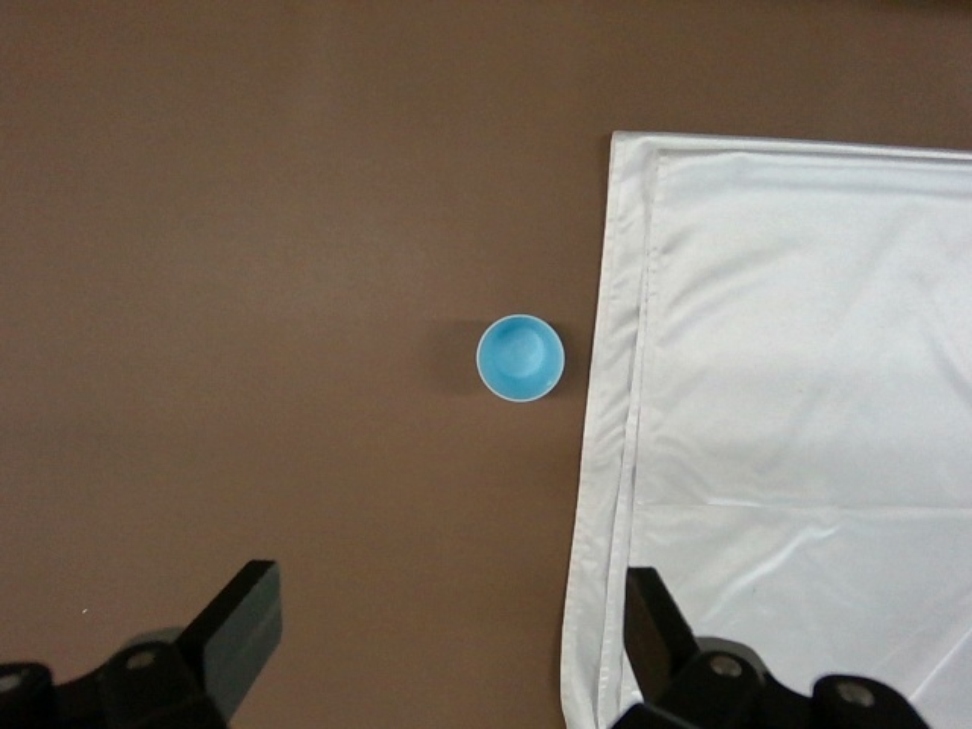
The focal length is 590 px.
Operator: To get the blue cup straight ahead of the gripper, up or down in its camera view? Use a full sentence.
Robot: To aim directly at the blue cup, the end effector must shift, in its own camera frame, up.
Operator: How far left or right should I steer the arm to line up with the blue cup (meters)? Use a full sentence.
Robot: The side-to-side move that centers the gripper on the blue cup is 0.041 metres right.
